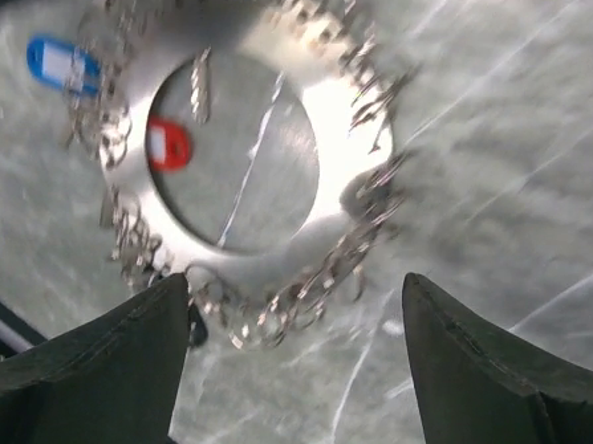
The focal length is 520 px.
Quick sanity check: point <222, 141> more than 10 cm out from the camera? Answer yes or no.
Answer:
yes
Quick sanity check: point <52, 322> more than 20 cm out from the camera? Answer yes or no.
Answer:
yes
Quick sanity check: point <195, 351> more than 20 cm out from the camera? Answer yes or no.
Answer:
yes
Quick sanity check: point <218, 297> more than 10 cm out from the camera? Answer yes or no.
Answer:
yes
